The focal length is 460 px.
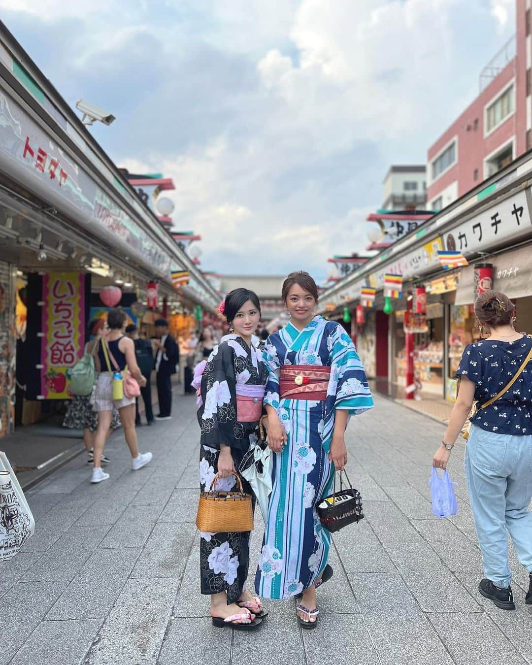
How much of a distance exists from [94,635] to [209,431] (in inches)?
48.4

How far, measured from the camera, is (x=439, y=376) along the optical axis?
1242 cm

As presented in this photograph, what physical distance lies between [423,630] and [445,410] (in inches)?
326

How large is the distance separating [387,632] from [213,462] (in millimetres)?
1286

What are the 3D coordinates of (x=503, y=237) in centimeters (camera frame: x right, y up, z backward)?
(302, 121, -585)

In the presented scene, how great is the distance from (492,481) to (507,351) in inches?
30.1

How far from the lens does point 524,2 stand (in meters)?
18.8

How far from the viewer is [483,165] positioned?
23828 millimetres

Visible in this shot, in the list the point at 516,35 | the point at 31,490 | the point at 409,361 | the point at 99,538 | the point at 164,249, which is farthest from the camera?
the point at 516,35

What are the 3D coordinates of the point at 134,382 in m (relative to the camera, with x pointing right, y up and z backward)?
(-1.55, -0.59, -5.43)

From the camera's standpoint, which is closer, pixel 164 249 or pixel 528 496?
pixel 528 496

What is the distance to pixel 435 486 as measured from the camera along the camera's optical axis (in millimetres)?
2855

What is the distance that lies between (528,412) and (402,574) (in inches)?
53.4

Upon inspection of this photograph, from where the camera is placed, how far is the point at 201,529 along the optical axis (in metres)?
2.46

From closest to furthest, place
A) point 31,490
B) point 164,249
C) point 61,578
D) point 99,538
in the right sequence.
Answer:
1. point 61,578
2. point 99,538
3. point 31,490
4. point 164,249

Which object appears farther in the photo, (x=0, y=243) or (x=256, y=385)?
(x=0, y=243)

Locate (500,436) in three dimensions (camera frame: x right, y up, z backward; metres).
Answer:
(1.36, -0.61, -2.68)

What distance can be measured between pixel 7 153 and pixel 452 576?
4.17 meters

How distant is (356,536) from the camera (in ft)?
12.1

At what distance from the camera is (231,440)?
2.46m

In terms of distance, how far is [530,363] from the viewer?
270 cm

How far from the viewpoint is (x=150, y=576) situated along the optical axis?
3.05 m
